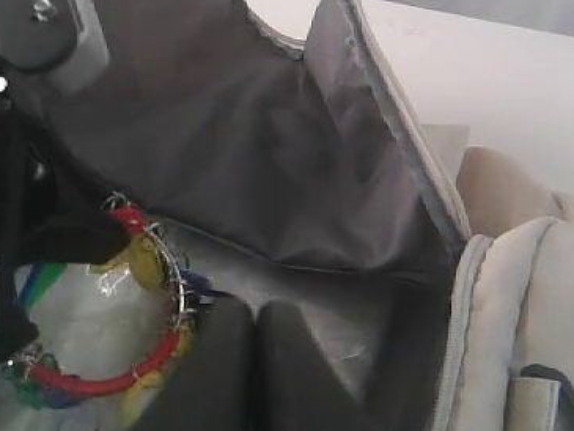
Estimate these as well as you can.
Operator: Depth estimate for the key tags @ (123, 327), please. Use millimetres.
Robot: 436 mm or so.
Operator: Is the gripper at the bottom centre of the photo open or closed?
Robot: It is closed
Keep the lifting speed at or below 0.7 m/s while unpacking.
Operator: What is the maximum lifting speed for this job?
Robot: 0.7 m/s
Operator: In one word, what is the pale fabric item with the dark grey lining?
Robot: Bag
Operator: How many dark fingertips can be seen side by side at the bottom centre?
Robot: There are two dark fingertips.
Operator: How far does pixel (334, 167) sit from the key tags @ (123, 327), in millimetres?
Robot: 154 mm or so.
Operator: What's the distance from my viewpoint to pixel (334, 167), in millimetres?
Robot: I'd estimate 468 mm.
